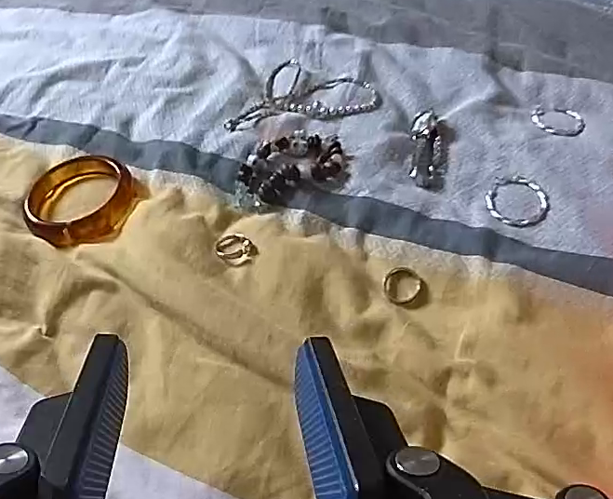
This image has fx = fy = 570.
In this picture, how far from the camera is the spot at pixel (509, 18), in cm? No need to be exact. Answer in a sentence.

The camera sees the spot at pixel (509, 18) at a depth of 49 cm.

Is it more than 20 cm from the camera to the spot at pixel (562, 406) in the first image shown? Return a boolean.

True

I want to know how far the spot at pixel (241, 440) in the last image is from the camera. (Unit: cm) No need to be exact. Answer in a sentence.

Seen from the camera, the spot at pixel (241, 440) in the last image lies at a depth of 25 cm.

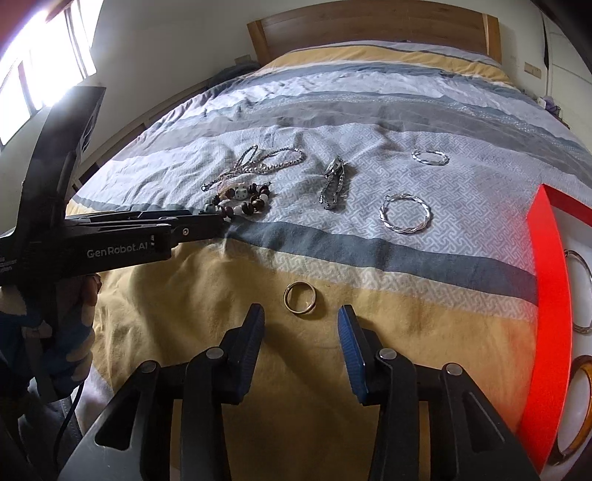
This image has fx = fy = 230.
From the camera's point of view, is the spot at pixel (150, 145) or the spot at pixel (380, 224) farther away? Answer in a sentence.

Comparing the spot at pixel (150, 145) and the spot at pixel (380, 224), the more distant object is the spot at pixel (150, 145).

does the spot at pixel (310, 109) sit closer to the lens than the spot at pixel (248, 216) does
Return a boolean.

False

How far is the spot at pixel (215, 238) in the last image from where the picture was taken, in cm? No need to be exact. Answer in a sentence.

The z-distance from the camera to the spot at pixel (215, 238) in the last image is 18 cm.

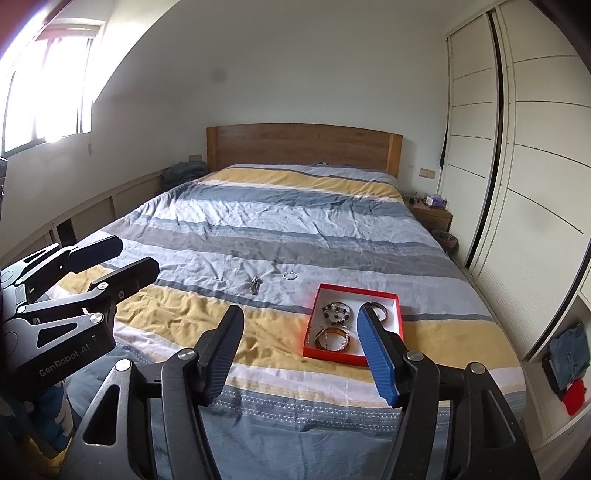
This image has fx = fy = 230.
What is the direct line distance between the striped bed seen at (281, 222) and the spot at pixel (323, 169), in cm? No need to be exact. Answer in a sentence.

From the striped bed seen at (281, 222) to the spot at pixel (323, 169) it is 95 cm.

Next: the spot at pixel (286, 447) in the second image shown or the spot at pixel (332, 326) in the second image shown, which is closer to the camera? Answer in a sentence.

Between the spot at pixel (332, 326) in the second image shown and the spot at pixel (286, 447) in the second image shown, the nearer to the camera turns out to be the spot at pixel (286, 447) in the second image shown.

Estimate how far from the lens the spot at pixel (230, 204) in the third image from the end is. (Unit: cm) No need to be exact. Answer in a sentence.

The image puts the spot at pixel (230, 204) in the third image from the end at a depth of 35 cm.

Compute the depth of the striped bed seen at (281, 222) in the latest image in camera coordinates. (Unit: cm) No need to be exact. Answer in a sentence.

The striped bed seen at (281, 222) in the latest image appears at a camera distance of 104 cm.

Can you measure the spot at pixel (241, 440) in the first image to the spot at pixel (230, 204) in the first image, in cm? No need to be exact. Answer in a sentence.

A straight line from the spot at pixel (241, 440) in the first image to the spot at pixel (230, 204) in the first image would be 15 cm long.

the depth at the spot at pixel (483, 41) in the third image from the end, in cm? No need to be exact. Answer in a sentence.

The estimated depth of the spot at pixel (483, 41) in the third image from the end from the camera is 46 cm.

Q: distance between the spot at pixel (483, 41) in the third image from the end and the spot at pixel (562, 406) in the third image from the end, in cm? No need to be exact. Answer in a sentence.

From the spot at pixel (483, 41) in the third image from the end to the spot at pixel (562, 406) in the third image from the end it is 33 cm.

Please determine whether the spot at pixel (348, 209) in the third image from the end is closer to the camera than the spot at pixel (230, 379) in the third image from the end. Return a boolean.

False

